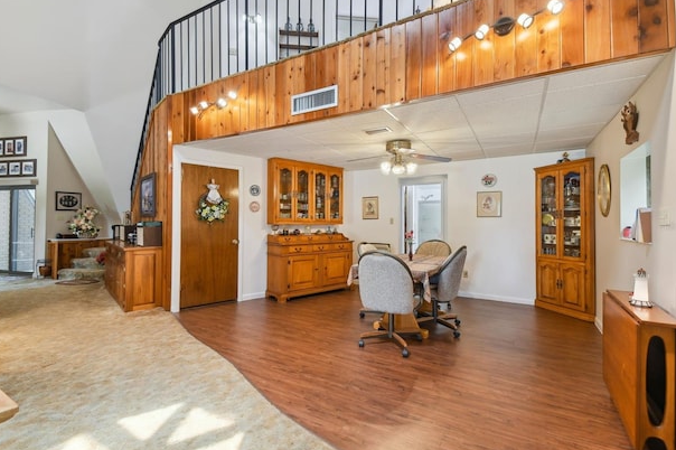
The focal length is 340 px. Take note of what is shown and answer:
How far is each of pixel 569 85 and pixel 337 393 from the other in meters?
2.90

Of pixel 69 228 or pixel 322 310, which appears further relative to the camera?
pixel 69 228

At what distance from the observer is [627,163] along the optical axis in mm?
2931

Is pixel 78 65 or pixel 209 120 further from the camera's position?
pixel 78 65

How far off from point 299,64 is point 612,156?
328 centimetres

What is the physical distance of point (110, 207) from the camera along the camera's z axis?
8.20 metres

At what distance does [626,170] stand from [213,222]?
16.1ft

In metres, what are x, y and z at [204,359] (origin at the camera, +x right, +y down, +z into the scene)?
(-1.19, 1.21, 3.06)

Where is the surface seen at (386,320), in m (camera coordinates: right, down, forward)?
(0.54, 1.06, 3.77)

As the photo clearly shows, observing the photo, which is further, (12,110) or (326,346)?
(12,110)

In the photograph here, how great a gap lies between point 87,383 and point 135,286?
2218 mm

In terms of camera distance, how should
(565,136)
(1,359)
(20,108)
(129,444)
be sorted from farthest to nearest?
(20,108)
(565,136)
(1,359)
(129,444)

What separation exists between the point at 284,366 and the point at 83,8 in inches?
232

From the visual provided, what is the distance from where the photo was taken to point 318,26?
7.31 metres

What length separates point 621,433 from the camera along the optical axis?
1.97 meters

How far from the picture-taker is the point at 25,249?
25.7 ft

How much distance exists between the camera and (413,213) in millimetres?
6447

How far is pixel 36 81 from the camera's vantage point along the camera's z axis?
17.8ft

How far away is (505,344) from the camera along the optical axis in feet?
11.3

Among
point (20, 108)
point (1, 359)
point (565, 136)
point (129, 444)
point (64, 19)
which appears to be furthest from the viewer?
point (20, 108)

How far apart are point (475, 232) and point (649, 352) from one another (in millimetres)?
3688

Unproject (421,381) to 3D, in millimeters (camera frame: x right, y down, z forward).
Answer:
(653, 1219, 2651)

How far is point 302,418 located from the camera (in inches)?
84.7
